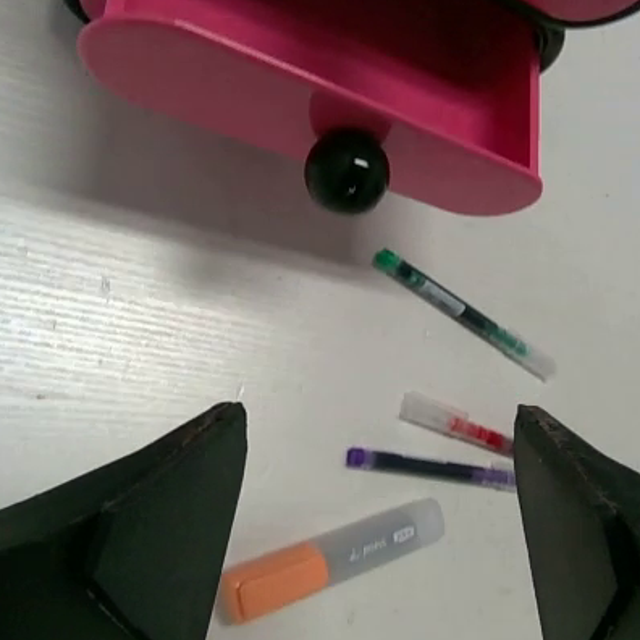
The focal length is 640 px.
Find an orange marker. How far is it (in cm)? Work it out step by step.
Pixel: (262, 584)
Endpoints: (323, 534), (341, 581)
Span in the image = sqrt((341 - 323)^2 + (581 - 534)^2) = 50 px
Physical span ≈ 2.3 cm
Distance = focal length * physical span / span in the image = 640 * 2.3 / 50 = 29.4 cm
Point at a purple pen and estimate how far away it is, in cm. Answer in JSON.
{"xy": [359, 458], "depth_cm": 31.5}
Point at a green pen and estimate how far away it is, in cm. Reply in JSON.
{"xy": [400, 269], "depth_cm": 34.5}
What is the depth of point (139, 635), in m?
0.091
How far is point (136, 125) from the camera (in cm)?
28.0
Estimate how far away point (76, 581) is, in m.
0.074
